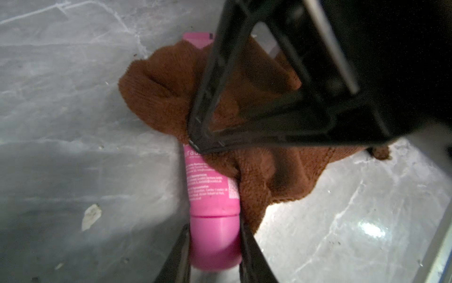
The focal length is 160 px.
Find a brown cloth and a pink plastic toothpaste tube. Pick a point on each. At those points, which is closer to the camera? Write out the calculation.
Brown cloth: pixel (276, 175), depth ≈ 10.4 cm
Pink plastic toothpaste tube: pixel (215, 255), depth ≈ 8.0 cm
Compare the depths: 8.0 < 10.4
Answer: pink plastic toothpaste tube
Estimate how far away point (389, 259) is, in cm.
12.8
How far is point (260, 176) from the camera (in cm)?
9.6
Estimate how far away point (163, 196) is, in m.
0.10
